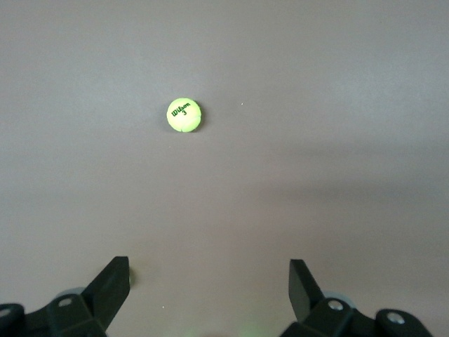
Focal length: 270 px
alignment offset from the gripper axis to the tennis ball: 75 mm to the left, 144 mm up
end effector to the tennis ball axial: 381 mm
